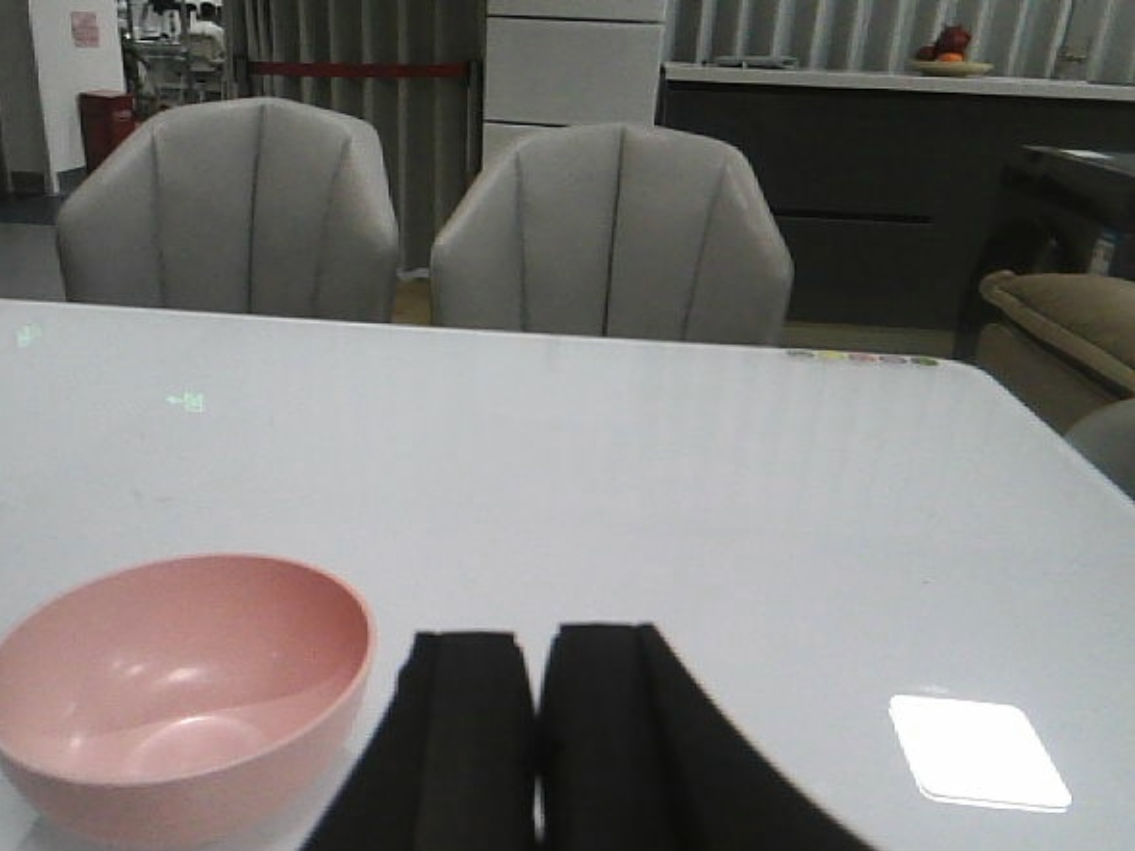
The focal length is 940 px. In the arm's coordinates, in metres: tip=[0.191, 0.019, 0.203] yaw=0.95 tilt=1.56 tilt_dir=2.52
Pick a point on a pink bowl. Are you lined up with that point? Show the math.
Pink bowl: pixel (172, 684)
Going straight down, the gripper lands: below the picture
Offset right in the picture ≈ -0.144 m
Offset up in the picture ≈ 0.225 m
Picture right, in the arm's axes = (cos(yaw), sin(yaw)) = (cos(0.95), sin(0.95)) = (0.582, 0.813)
Picture up, in the arm's axes = (-sin(yaw), cos(yaw)) = (-0.813, 0.582)
Move = offset right × picture right + offset up × picture up = -0.144 × (0.582, 0.813) + 0.225 × (-0.813, 0.582) = (-0.267, 0.014) m
Goal = tip + move = (0.191, 0.019) + (-0.267, 0.014) = (-0.076, 0.033) m
Length of the move = √((-0.267)² + 0.014²) = 0.267 m
Lined up (within 0.02 m)? 0.267 ≥ 0.02, so no
